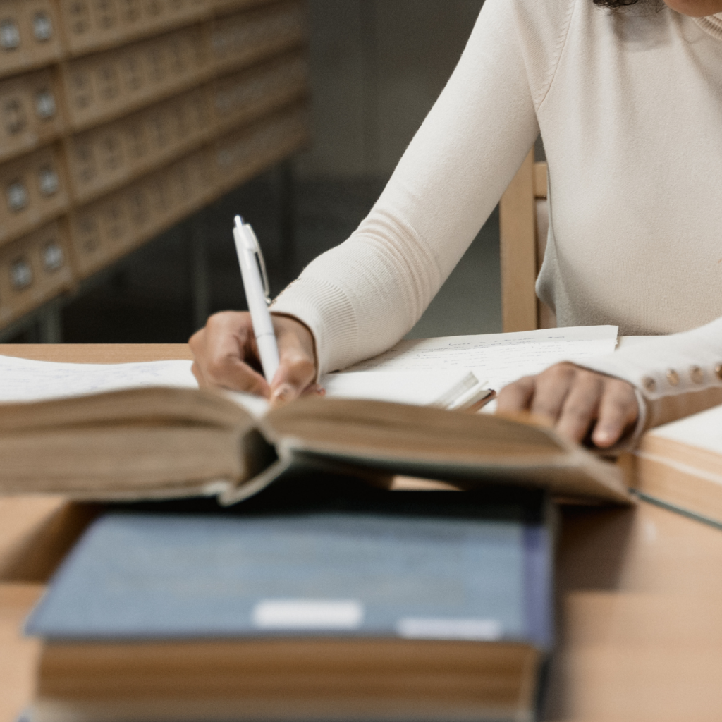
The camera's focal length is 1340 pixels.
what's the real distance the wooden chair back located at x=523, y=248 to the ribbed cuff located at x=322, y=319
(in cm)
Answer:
about 42.9 centimetres
